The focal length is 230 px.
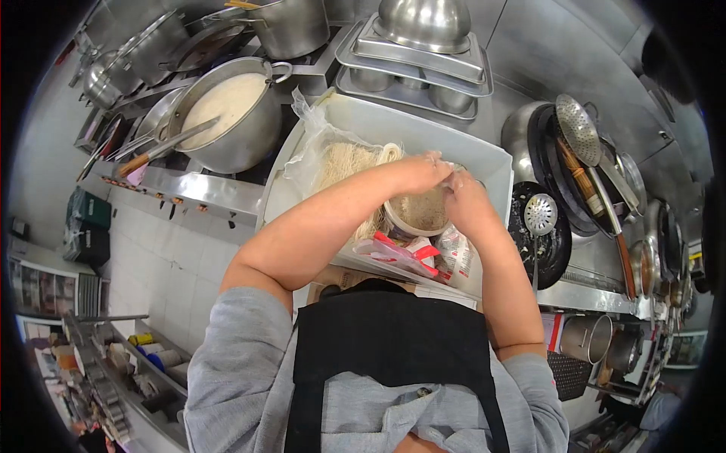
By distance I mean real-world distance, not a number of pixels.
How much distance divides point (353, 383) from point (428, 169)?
0.257m

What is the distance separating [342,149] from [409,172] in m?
0.295

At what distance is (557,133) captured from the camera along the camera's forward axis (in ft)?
1.544

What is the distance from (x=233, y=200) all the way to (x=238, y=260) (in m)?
0.591

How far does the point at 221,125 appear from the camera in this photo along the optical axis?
17.95 inches

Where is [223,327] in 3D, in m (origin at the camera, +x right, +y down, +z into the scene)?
(-0.130, 0.085, 0.173)

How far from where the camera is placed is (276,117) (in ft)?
1.764

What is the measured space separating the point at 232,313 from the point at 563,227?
770 millimetres

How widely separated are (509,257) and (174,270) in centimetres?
193.1

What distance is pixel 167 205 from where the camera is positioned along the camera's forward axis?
1.135 m

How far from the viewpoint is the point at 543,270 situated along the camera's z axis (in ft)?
1.661

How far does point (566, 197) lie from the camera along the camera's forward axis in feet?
1.590

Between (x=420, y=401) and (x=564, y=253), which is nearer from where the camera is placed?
(x=420, y=401)

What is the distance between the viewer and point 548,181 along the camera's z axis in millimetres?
508

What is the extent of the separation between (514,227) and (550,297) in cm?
25.1

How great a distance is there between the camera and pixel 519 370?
208 mm

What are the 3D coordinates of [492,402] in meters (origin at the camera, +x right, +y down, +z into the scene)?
(0.120, 0.159, 0.153)

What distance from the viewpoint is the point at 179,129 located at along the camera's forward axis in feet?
1.462

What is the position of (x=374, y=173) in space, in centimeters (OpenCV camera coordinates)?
(1.1, -7.2, 26.7)
